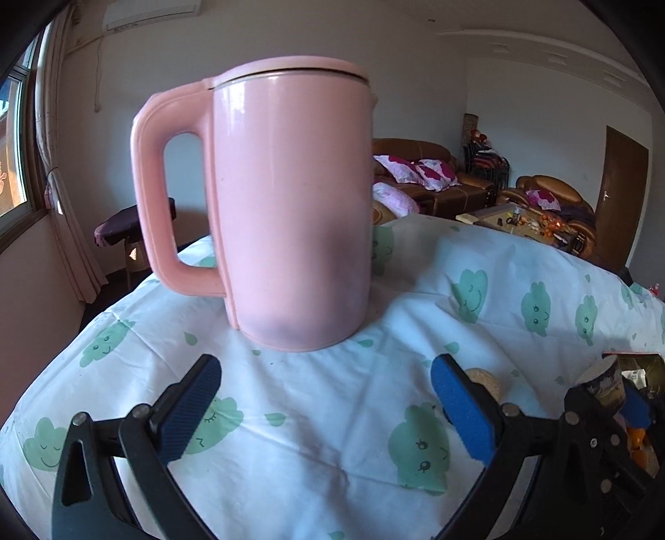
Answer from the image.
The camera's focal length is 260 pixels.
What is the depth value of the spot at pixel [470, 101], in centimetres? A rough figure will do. 308cm
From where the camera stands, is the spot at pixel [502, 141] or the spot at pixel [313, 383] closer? the spot at pixel [313, 383]
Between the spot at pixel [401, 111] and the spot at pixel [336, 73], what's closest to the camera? the spot at pixel [336, 73]
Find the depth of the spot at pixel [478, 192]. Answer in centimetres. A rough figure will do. 256cm
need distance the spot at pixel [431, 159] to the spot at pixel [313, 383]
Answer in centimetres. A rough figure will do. 332cm
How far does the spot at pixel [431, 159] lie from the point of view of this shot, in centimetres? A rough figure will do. 273cm
